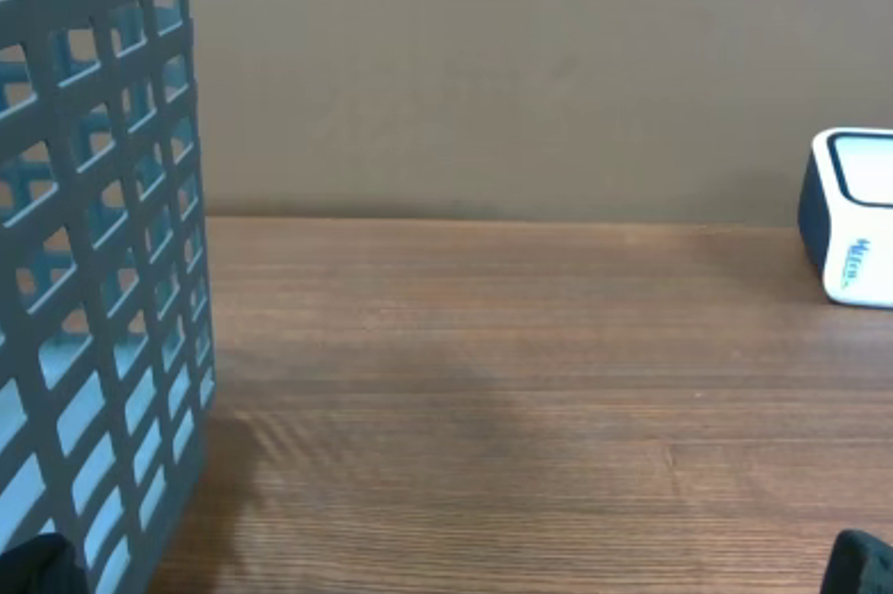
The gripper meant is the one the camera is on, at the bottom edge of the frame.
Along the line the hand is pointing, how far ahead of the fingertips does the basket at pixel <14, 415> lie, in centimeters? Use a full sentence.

The along-axis distance from the fingertips to the basket at pixel <14, 415> works out to 7.9 cm.

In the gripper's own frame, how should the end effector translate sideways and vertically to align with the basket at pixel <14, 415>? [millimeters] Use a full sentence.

The alignment correction needed for the basket at pixel <14, 415> in the gripper's frame is 107 mm left and 30 mm down.

